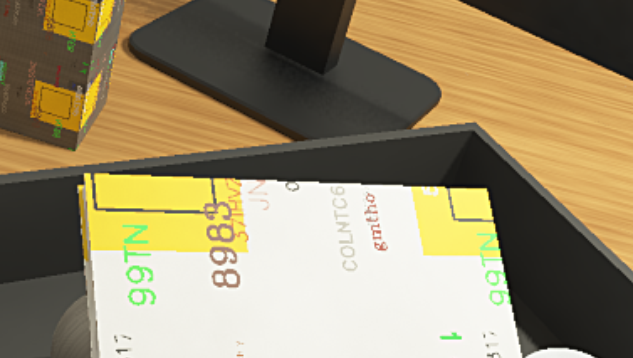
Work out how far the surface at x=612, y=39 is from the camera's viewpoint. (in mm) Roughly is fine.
879
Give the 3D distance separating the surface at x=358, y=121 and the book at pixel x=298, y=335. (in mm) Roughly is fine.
377
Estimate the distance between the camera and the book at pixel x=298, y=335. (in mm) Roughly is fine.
607
